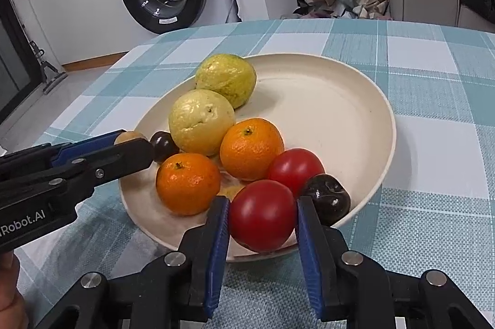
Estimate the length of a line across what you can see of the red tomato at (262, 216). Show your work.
Actual span: about 3.1 cm
Opposite edges: (262, 180), (262, 251)
Span in the image = 251 - 180 = 71 px
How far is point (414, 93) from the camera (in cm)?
22.0
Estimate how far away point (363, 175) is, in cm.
15.9
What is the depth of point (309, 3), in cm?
143.7
